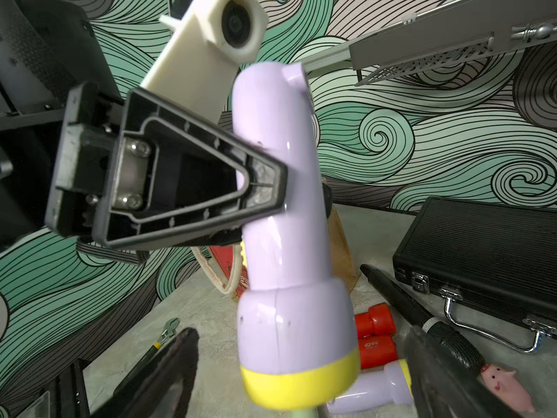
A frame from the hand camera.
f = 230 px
Input: What's the camera depth reading for the point at 412,168? Answer in centimeters. Format: JSON
Output: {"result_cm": 55.2}
Input: distance the point at 161,225 and the point at 543,162
Answer in centimeters. Format: JSON
Output: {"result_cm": 59.8}
Input: Estimate the distance between the camera and the point at 474,280. Answer in centimeters. Format: JSON
Output: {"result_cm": 33.0}
Input: Find how much deeper the point at 543,162 is than the point at 161,225 in this image. Answer in centimeters. Format: JSON
Output: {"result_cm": 27.9}
